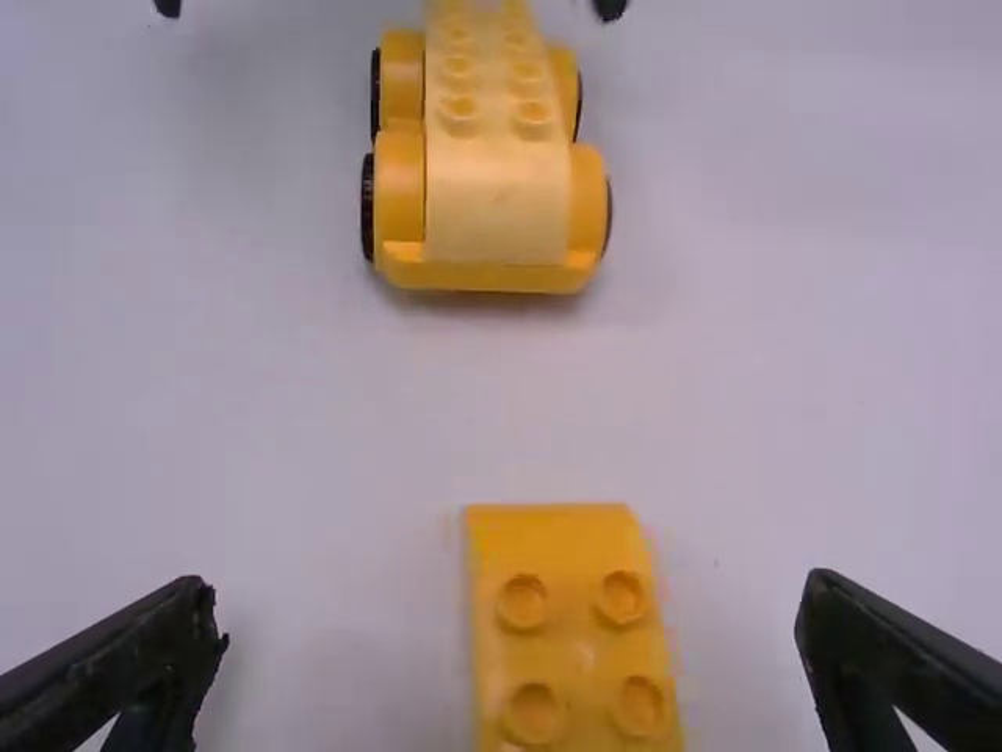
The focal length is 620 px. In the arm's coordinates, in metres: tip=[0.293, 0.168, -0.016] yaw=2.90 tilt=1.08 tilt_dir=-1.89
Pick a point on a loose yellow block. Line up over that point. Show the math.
Loose yellow block: pixel (572, 629)
Where the gripper would land: (504, 614)
Gap right in the image ≈ 0.011 m
Gap up in the image ≈ -0.001 m
Image right, in the arm's axes = (cos(yaw), sin(yaw)) = (cos(2.90), sin(2.90)) = (-0.971, 0.239)
Image up, in the arm's axes = (-sin(yaw), cos(yaw)) = (-0.239, -0.971)
Move = gap right * image right + gap up * image up = 0.011 * (-0.971, 0.239) + (-0.001) * (-0.239, -0.971) = (-0.010, 0.004) m
Target = tip + move = (0.293, 0.168) + (-0.010, 0.004) = (0.283, 0.172) m
Length of the move = sqrt((-0.010)^2 + 0.004^2) = 0.011 m
Lined up before moving (within 0.02 m)? 0.011 < 0.02, so yes
